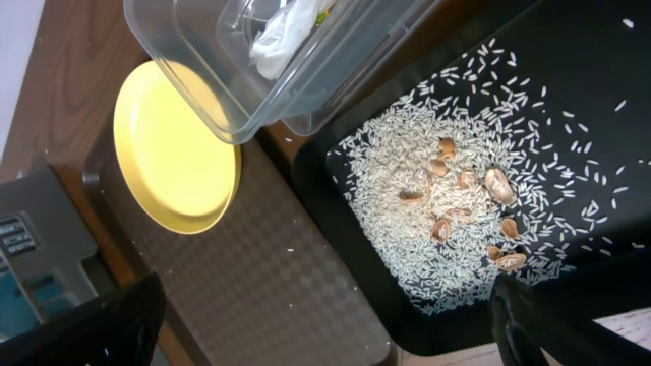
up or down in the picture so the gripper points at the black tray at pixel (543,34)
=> up
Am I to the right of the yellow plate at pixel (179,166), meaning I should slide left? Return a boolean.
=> true
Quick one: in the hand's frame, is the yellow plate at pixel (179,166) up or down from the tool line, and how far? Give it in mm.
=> down by 68
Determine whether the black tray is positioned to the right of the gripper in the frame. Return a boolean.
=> true
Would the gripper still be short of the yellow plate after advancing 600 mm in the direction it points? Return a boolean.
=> false
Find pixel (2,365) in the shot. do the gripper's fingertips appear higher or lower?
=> higher
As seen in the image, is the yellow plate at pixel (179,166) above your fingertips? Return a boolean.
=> true
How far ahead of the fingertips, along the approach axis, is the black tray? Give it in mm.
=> 148
